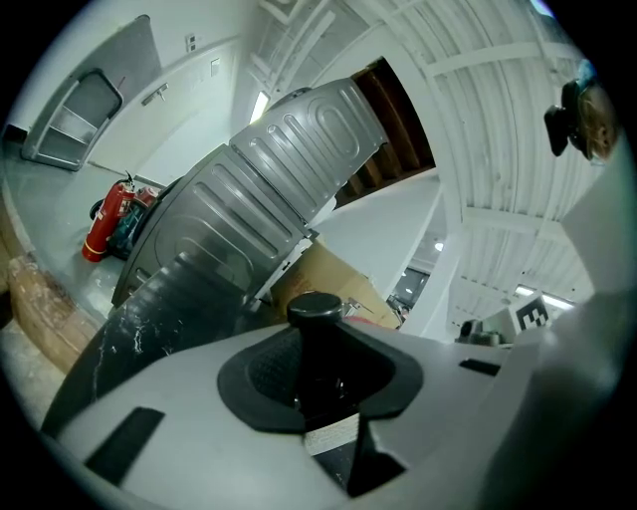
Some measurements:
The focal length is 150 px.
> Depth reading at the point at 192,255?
Approximately 45.2 cm
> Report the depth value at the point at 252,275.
Approximately 58.9 cm
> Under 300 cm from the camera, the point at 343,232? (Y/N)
Y
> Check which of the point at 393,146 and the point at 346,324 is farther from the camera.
The point at 393,146
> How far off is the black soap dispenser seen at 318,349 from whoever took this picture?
Approximately 9.3 cm
